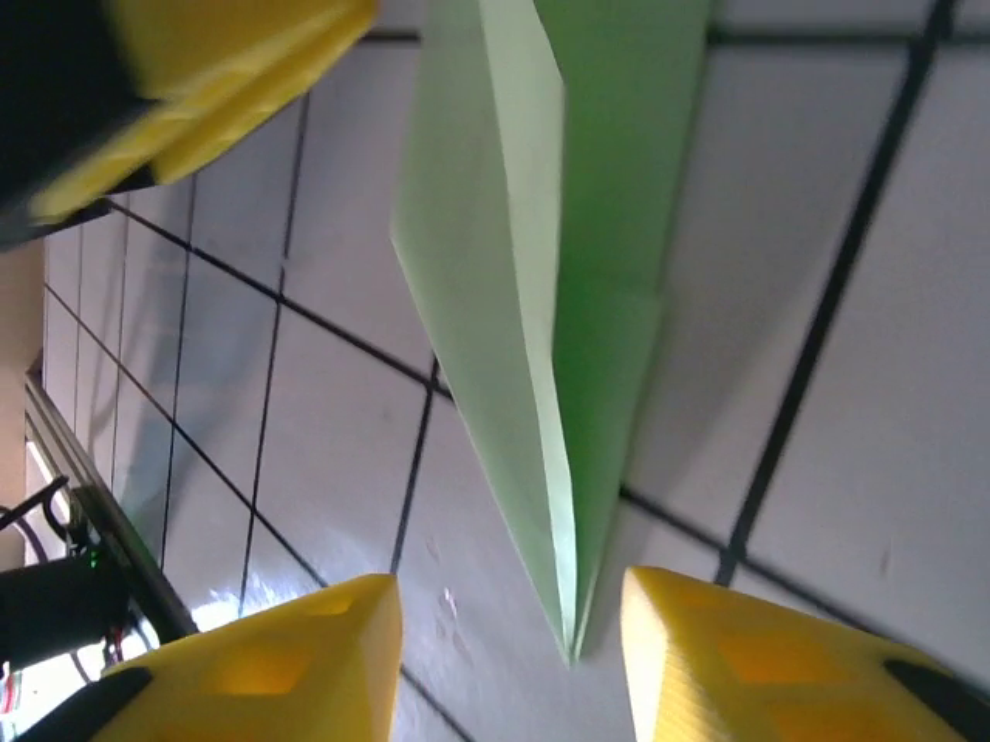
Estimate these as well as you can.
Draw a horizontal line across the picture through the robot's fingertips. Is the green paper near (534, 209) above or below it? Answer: above
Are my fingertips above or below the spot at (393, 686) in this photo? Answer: above
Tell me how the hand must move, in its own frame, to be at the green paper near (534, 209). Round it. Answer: 1 cm right; 4 cm up; 9 cm forward
